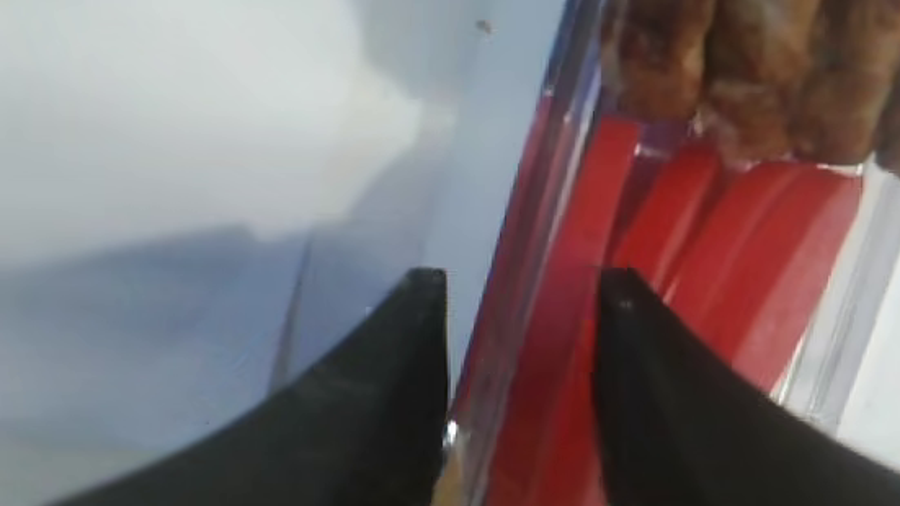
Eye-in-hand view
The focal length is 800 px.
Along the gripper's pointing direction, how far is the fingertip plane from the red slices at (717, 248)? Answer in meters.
0.024 meters
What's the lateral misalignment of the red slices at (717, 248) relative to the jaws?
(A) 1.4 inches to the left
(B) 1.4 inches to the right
(B)
